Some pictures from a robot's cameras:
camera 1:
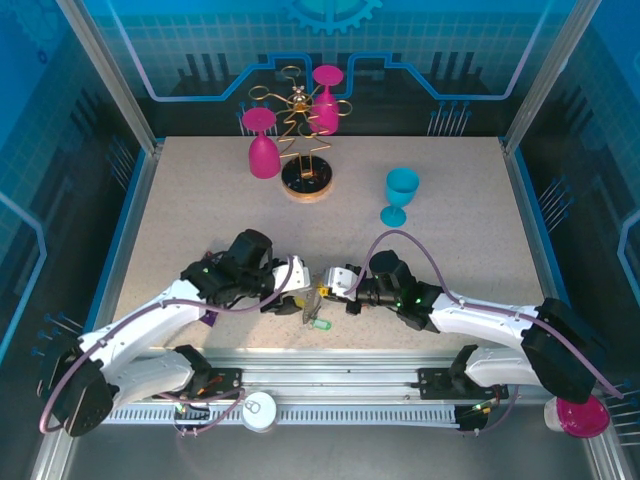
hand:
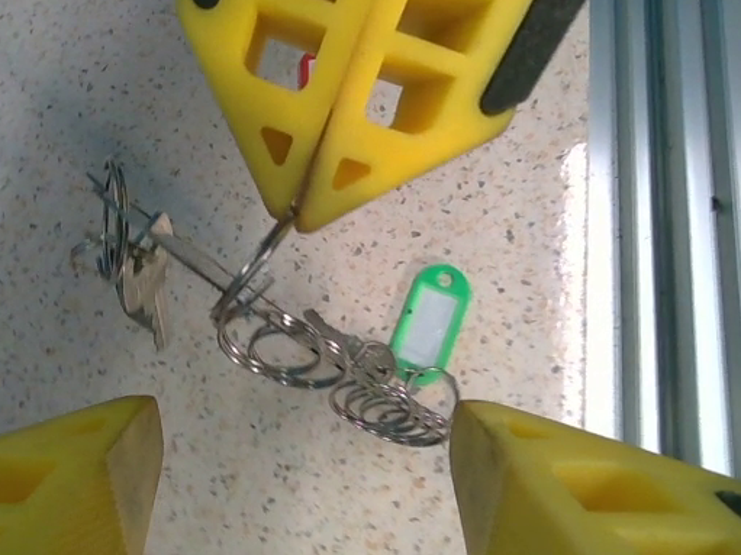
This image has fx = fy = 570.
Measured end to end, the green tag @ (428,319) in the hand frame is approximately 1.8 in.
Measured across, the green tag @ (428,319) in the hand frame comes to 0.9 in.
